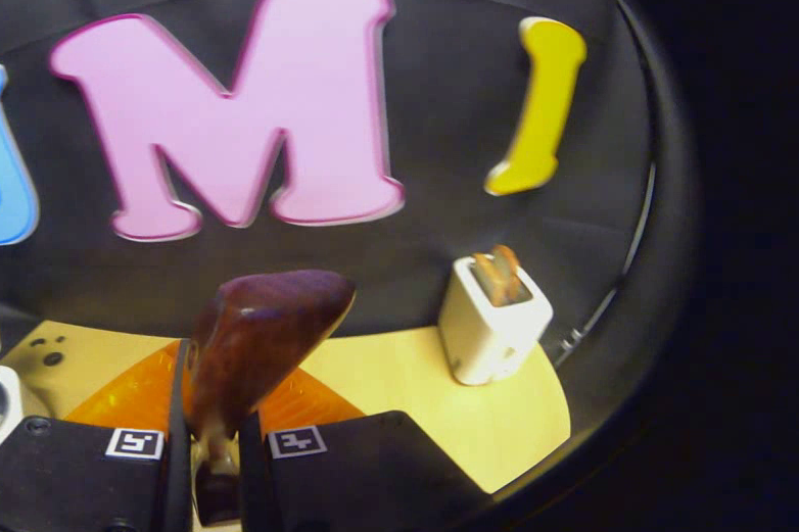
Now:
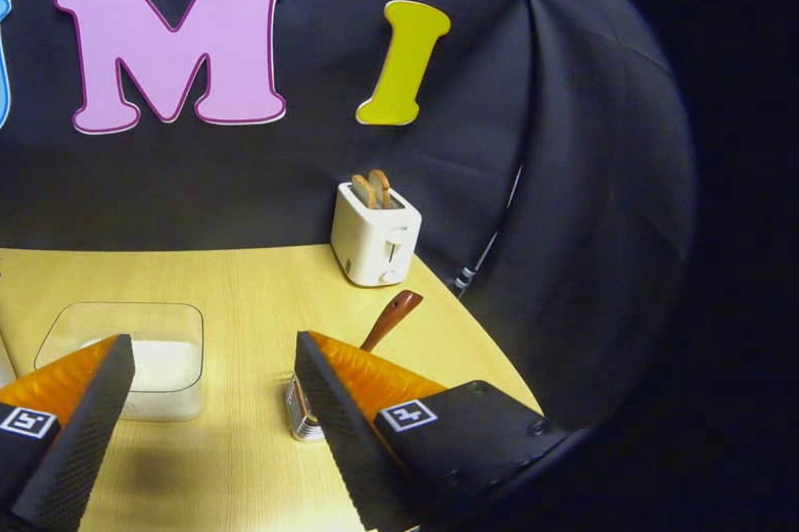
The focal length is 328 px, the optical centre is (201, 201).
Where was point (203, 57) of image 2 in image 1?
[280, 135]
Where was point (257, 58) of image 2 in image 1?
[359, 127]
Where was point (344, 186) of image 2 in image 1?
[462, 266]
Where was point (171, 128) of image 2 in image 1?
[243, 232]
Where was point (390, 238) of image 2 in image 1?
[513, 344]
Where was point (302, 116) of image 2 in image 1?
[417, 194]
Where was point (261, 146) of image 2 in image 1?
[363, 236]
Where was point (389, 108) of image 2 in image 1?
[524, 169]
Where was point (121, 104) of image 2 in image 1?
[170, 206]
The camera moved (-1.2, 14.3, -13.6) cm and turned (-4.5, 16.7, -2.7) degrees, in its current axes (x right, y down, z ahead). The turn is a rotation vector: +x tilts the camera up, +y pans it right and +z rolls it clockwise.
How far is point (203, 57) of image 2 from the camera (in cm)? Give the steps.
Same point in image 1: (280, 135)
Lens distortion: too large to triangulate
Estimated depth ≈ 45.3 cm
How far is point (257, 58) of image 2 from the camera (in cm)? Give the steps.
Same point in image 1: (359, 127)
Lens distortion: too large to triangulate
Estimated depth ≈ 45.9 cm
